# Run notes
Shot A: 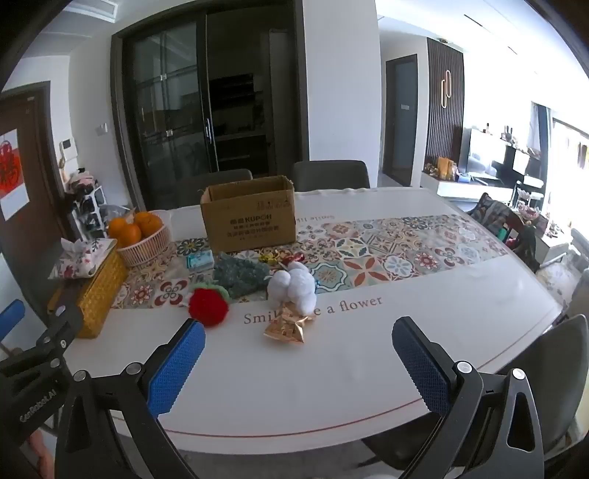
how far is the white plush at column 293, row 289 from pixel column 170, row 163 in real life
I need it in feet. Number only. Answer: 5.8
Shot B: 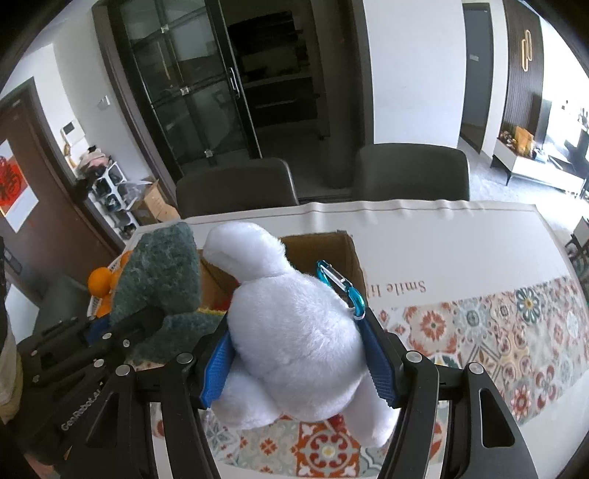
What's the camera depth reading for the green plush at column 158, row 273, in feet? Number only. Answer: 0.4
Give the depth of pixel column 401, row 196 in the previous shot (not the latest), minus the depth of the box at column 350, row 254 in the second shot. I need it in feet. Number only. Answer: 1.9
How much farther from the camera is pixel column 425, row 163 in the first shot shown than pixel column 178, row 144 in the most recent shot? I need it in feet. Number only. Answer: 3.9
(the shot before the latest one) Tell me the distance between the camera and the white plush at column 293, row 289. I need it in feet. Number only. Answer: 1.3
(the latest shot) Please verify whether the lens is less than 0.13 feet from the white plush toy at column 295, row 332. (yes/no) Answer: No
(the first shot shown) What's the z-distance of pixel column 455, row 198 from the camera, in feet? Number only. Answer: 7.8
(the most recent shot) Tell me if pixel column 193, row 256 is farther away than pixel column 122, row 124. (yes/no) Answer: No
